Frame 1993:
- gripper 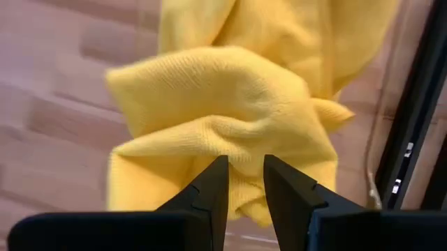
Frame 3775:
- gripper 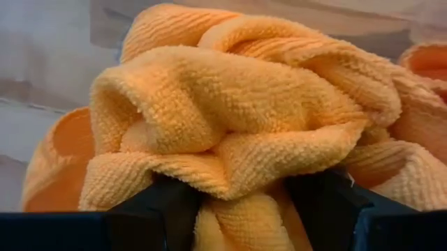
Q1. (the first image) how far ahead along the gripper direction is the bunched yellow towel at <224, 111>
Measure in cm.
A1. 3.0 centimetres

